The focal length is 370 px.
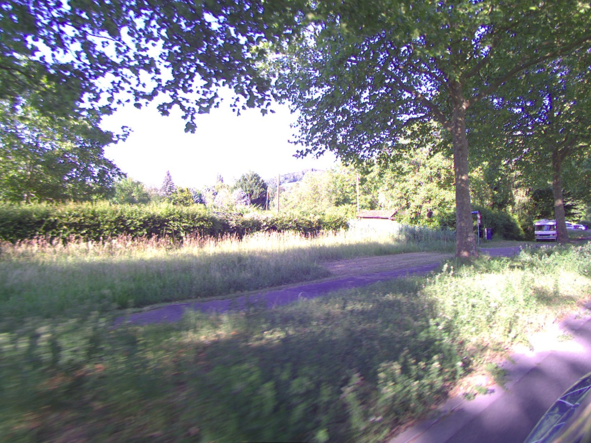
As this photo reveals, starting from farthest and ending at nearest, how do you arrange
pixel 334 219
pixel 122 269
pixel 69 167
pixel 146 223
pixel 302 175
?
pixel 302 175
pixel 334 219
pixel 69 167
pixel 146 223
pixel 122 269

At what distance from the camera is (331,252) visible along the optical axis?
22.0 metres

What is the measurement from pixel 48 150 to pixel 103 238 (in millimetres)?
6542

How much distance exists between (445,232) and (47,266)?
28521 millimetres

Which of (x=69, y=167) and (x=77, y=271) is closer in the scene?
(x=77, y=271)

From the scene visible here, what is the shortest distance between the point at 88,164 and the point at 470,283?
2018cm

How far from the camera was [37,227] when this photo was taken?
1503cm

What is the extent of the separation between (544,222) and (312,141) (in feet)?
157

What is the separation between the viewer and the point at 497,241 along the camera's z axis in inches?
1445

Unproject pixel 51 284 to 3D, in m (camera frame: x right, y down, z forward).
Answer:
(-7.32, 1.82, 10.64)

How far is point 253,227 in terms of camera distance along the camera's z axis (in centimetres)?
2536

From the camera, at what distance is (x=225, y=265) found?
14.9m

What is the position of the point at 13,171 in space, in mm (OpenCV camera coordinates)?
(-13571, -2343, 16923)

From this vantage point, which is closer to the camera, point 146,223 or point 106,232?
point 106,232

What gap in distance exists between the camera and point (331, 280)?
15074mm

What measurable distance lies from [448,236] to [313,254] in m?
15.9

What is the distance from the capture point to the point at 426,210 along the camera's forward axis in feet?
125

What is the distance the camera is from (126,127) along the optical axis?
25.9 feet

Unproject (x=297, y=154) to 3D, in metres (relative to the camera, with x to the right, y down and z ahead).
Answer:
(0.09, -2.64, 15.10)

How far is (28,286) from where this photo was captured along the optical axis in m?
10.5

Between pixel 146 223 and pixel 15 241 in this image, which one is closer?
pixel 15 241

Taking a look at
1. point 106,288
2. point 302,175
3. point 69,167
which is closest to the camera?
point 106,288

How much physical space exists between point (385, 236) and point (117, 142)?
26.1m
